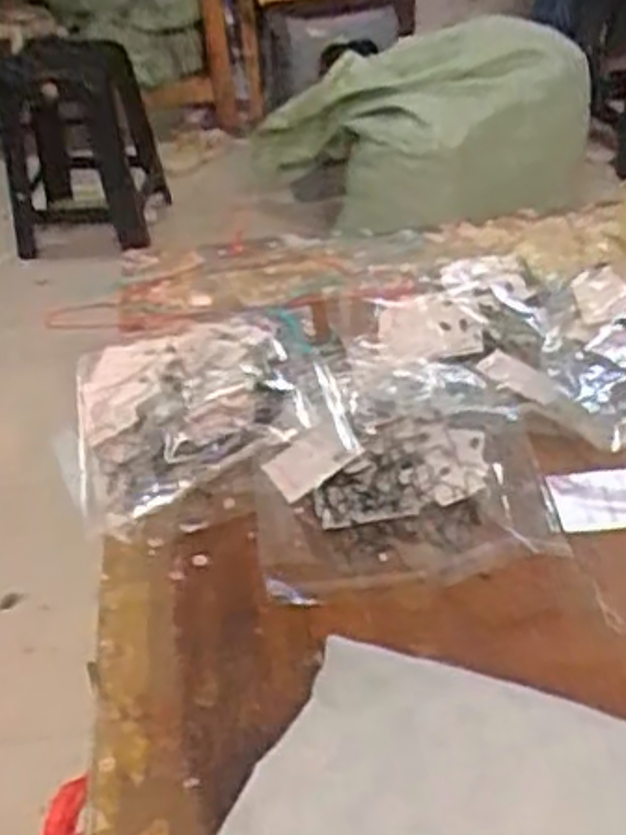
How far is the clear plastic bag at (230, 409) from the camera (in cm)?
99.5
